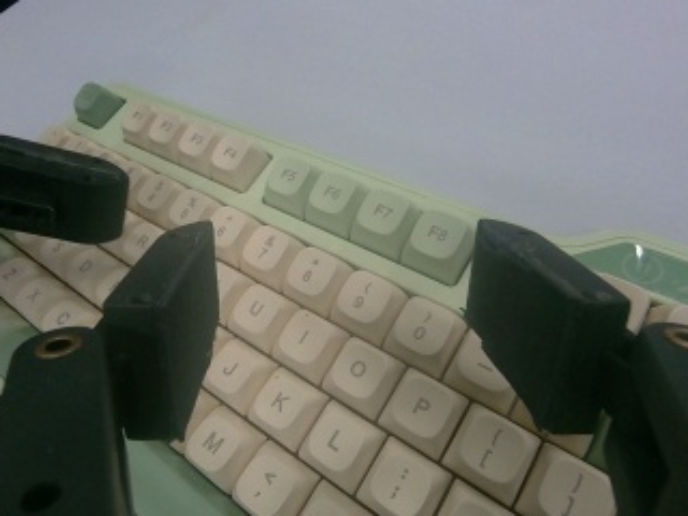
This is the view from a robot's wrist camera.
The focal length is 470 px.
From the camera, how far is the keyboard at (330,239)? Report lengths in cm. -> 15.5
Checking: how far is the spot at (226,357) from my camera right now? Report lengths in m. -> 0.138
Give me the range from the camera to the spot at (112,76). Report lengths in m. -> 0.290
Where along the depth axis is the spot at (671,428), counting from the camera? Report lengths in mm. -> 61
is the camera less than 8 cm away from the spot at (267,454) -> No.
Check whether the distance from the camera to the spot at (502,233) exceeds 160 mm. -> No.
